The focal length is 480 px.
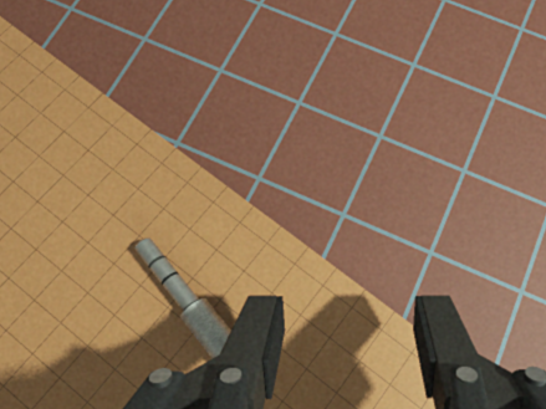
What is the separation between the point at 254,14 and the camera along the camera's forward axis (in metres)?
0.207

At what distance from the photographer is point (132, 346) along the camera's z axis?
0.562ft

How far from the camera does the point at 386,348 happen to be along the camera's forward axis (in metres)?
0.158

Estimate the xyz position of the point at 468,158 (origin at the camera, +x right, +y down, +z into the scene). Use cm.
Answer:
(7.5, -1.8, 17.5)

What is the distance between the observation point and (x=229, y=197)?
0.183m

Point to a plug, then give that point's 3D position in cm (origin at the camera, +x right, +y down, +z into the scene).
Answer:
(187, 300), at (-2.7, 3.2, 16.5)

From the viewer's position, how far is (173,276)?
16.8cm

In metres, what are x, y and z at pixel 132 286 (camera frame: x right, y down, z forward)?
(-0.048, 0.029, 0.178)

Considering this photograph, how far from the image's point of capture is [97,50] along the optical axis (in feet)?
0.692

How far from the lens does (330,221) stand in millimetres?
175

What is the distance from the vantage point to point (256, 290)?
0.171m
